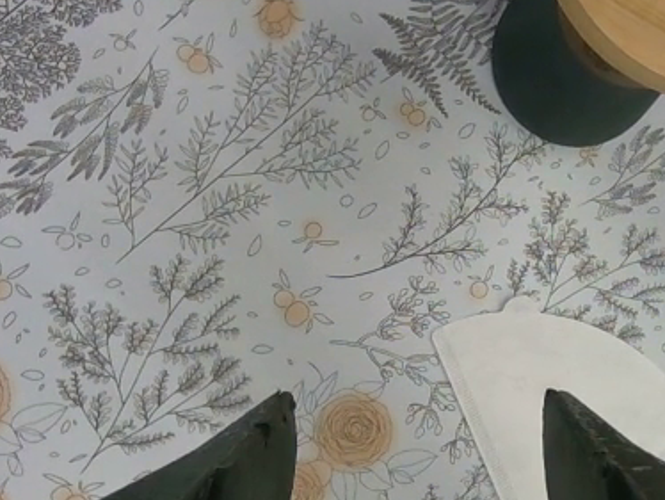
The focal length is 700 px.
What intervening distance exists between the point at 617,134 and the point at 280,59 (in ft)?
0.581

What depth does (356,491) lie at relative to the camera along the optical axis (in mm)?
344

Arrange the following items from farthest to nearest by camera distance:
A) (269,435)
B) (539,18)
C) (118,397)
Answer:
(118,397)
(539,18)
(269,435)

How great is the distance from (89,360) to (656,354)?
0.291 meters

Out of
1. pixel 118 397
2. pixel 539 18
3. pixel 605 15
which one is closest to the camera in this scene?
pixel 605 15

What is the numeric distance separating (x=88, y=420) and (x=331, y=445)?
11.7 centimetres

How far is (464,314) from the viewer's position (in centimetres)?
35.4

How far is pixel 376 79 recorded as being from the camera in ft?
1.192

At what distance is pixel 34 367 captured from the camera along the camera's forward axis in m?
0.344

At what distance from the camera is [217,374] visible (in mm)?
347

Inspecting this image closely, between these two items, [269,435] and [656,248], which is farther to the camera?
[656,248]

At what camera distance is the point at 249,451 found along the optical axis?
0.111 meters

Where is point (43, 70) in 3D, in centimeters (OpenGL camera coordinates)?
(-13.4, 8.3, -35.7)

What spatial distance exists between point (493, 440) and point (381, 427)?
59 mm

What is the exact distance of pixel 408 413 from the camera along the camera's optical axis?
1.143 feet

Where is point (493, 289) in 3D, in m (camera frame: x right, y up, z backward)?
(0.084, -0.020, -0.356)

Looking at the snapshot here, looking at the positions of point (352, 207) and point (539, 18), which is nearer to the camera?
point (539, 18)

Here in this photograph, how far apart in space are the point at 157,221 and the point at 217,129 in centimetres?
5.4

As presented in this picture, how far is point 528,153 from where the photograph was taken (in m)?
0.363

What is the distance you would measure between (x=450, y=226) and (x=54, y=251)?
0.630 ft

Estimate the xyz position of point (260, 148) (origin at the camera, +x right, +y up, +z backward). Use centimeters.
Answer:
(-3.4, 4.9, -35.8)

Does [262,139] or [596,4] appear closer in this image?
[596,4]

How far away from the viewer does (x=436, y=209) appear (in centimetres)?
35.8
